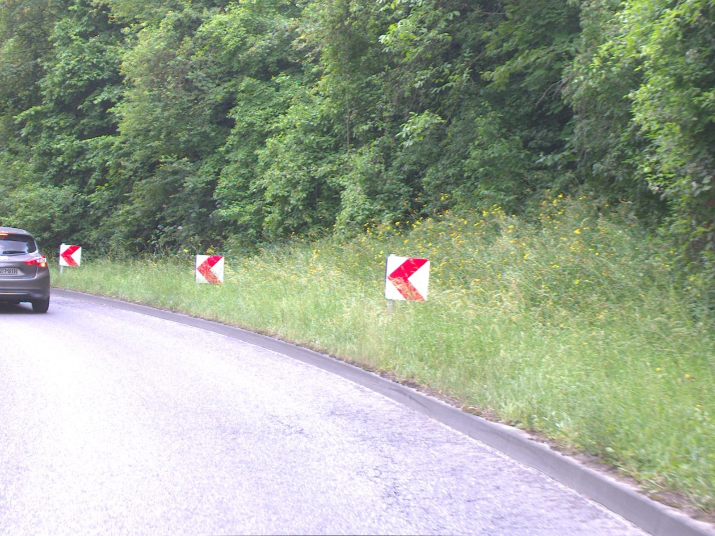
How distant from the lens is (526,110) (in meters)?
23.5

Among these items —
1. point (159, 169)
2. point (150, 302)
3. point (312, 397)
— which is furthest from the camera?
point (159, 169)

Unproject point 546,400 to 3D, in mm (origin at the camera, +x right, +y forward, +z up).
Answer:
(1350, 10981, -944)

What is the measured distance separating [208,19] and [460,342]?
21.6m

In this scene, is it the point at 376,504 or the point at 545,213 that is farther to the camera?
the point at 545,213

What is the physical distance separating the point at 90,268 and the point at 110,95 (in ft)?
23.6

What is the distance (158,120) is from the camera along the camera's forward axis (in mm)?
34902

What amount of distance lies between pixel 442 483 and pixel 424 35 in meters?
14.0

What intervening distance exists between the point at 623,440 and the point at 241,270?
19317 mm

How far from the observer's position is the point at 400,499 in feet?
30.0

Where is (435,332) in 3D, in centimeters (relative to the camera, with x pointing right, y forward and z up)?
(75, 1472, -61)

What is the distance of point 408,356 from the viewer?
15274 millimetres

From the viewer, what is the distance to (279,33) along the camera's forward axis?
32.2 metres

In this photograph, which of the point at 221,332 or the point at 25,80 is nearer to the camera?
the point at 221,332

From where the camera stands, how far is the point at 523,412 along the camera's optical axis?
11.4 meters

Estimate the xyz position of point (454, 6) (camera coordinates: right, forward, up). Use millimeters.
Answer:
(1478, 23285, 3956)

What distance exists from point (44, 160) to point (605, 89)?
2729 cm

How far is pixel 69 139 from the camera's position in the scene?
4150 centimetres

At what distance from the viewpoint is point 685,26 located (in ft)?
45.7

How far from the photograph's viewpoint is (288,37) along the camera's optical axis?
3145cm

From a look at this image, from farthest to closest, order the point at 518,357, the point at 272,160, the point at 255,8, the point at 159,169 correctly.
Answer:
the point at 159,169, the point at 255,8, the point at 272,160, the point at 518,357

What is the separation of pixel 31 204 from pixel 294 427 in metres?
30.9

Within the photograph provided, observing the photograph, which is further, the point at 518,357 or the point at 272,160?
the point at 272,160
